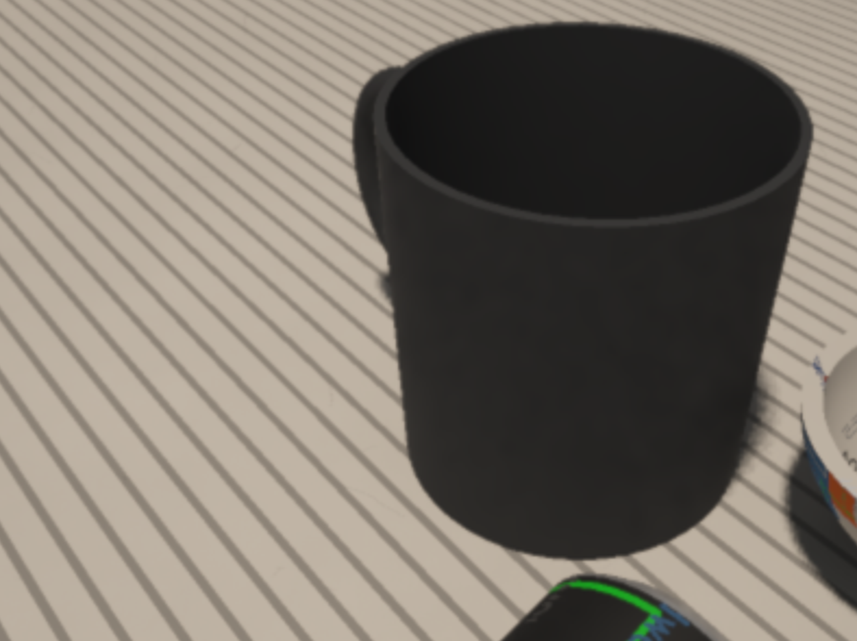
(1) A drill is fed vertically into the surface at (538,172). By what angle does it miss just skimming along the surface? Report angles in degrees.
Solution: 1
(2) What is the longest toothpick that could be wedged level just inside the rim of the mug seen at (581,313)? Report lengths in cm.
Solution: 8.9
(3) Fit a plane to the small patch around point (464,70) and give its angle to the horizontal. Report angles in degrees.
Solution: 89
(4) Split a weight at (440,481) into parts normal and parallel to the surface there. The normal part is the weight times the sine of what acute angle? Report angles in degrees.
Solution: 1
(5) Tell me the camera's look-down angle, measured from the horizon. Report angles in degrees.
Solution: 38
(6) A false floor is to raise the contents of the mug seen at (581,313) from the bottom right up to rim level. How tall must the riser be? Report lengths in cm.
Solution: 9.5
